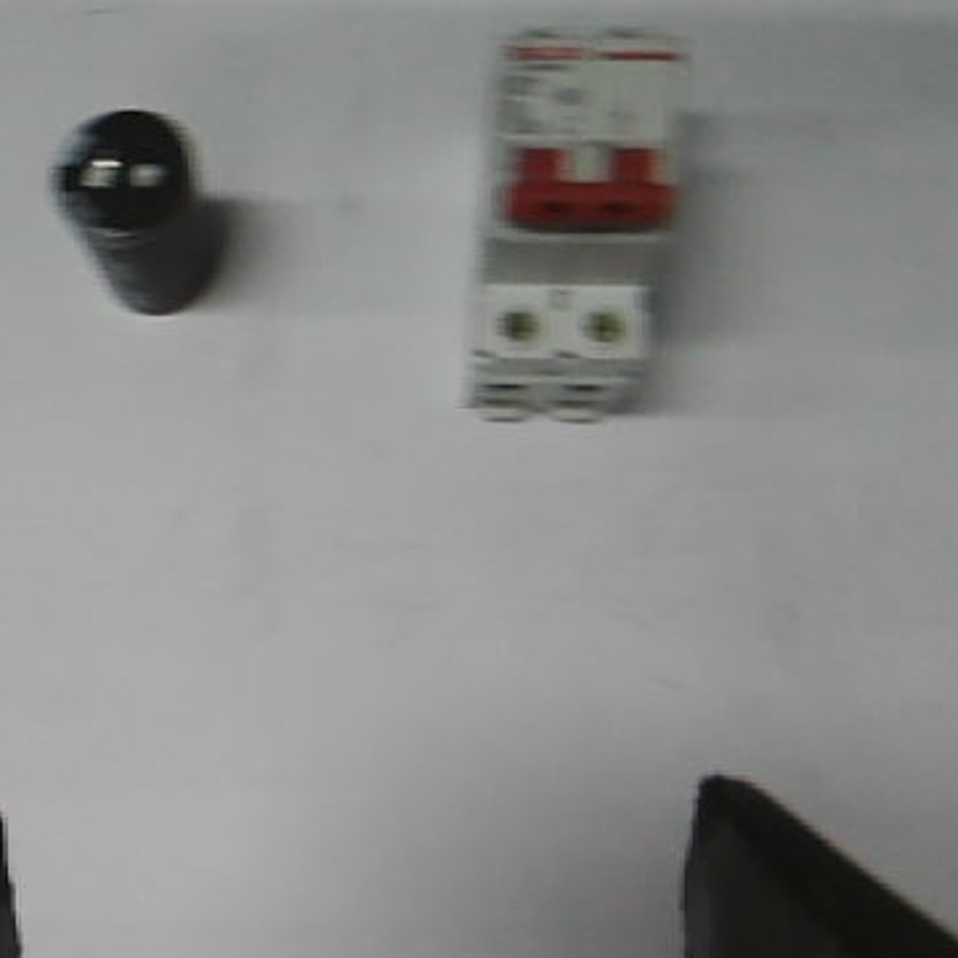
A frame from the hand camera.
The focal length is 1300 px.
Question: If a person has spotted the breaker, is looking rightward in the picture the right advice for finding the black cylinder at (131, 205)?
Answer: no

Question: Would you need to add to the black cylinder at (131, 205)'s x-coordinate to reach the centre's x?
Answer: yes

